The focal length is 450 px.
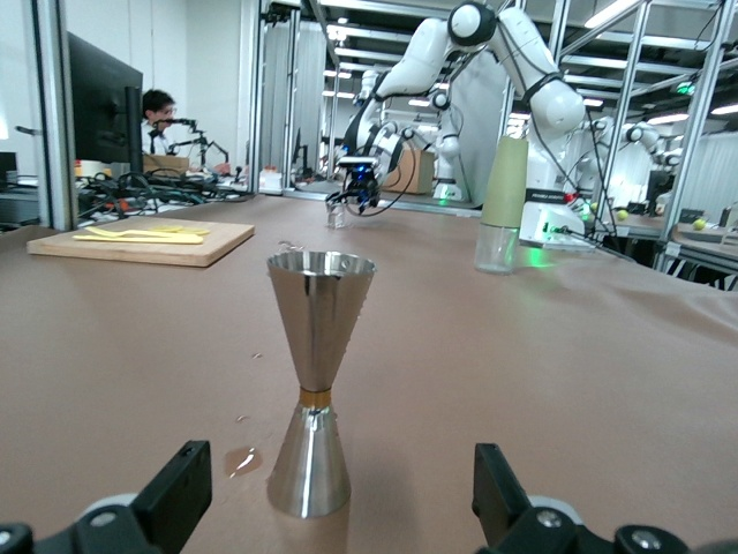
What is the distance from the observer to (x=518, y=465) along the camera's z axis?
257 millimetres

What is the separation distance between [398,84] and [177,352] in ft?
3.906

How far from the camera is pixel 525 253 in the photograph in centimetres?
107.9

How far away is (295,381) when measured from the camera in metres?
0.330

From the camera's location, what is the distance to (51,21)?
658 millimetres

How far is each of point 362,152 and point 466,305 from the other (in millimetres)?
821

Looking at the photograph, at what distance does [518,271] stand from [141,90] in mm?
1311

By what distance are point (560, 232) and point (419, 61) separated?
0.638m

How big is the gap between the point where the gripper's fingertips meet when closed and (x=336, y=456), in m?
0.054

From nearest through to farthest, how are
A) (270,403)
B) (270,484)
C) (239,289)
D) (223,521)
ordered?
(223,521) → (270,484) → (270,403) → (239,289)

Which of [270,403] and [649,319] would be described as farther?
[649,319]

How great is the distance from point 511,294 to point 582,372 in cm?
26.4

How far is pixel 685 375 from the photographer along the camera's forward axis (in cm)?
41.5

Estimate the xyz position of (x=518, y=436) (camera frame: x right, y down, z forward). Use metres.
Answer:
(0.094, 0.100, 0.286)

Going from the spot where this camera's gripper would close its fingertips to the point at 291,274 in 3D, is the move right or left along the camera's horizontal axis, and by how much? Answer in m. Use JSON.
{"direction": "left", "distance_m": 0.021}

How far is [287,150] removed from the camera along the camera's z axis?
2502 mm

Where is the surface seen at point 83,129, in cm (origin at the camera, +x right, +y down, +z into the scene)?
(-77.8, -40.8, 119.1)

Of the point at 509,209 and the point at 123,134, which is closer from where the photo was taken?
the point at 509,209

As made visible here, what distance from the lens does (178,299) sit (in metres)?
0.483

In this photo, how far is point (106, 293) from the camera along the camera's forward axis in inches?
18.76

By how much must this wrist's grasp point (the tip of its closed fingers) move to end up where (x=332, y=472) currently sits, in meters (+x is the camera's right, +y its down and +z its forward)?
(-0.009, 0.028, 0.047)

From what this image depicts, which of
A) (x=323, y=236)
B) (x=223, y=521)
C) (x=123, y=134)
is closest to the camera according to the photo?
(x=223, y=521)

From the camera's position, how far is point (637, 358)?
1.467 feet

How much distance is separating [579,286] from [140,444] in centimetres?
71.0

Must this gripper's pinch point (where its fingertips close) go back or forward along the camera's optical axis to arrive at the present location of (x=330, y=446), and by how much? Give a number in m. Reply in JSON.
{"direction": "forward", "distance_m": 0.046}

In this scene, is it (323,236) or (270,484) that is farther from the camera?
(323,236)

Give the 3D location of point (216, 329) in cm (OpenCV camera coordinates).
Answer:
(-14.5, 4.4, 41.3)
